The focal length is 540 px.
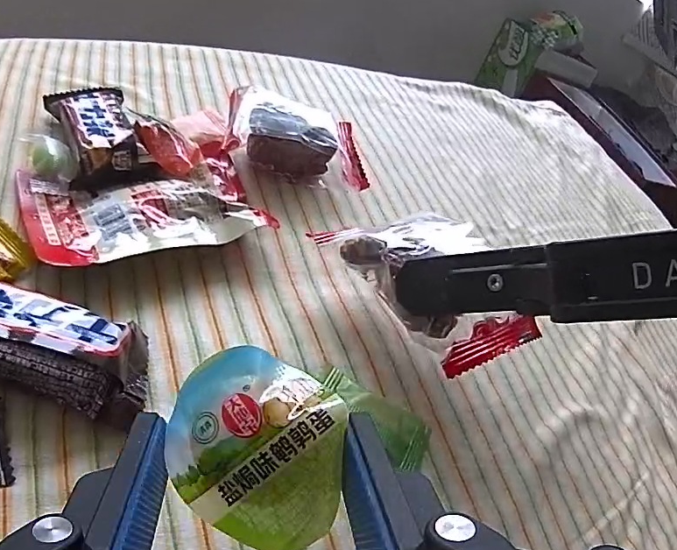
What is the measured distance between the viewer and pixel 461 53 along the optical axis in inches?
37.78

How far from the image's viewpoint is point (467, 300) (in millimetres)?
152

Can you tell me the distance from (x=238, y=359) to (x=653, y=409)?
0.24 meters

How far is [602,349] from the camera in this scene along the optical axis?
0.27 meters

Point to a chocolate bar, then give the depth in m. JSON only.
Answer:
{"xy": [28, 337], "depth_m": 0.134}

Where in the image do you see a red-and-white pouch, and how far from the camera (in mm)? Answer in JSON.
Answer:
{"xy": [124, 223], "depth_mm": 188}

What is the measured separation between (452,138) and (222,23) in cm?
52.6

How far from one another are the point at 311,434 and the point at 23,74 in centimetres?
26.9

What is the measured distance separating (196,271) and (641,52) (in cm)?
133.9

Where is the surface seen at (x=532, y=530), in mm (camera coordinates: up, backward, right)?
(-93, -176, 76)

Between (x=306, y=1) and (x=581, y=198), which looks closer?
(x=581, y=198)

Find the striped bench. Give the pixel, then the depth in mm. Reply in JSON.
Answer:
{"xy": [440, 144], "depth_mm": 363}

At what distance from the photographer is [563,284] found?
0.11 meters

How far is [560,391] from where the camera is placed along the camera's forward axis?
23.2 cm

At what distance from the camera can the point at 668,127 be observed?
1111mm

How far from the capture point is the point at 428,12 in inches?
33.97

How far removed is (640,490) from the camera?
207 millimetres

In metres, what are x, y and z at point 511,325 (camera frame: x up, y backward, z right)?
(-0.017, -0.182, 0.061)

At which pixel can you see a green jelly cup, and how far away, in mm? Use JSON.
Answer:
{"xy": [260, 451], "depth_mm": 107}

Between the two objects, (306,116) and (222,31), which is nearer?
(306,116)

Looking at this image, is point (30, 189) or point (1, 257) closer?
point (1, 257)
